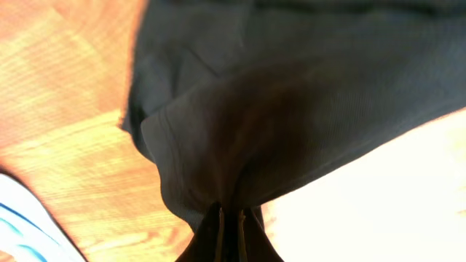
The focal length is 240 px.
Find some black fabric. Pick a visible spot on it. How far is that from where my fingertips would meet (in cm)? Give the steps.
Where the fingertips would meet: pixel (231, 215), depth ~ 9.5 cm
Black fabric: pixel (280, 84), depth ~ 22.4 cm
Ahead = object depth - fingertip depth = 22.4 - 9.5 = 12.9 cm
Right of the fingertips ~ 4.5 cm
Down from the fingertips ~ -7.9 cm
Distance = sqrt(ahead**2 + right**2 + down**2) = sqrt(12.9**2 + 4.5**2 + (-7.9)**2) = 15.8 cm
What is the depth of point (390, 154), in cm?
22.2
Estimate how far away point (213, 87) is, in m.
0.237
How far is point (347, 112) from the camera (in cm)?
21.5
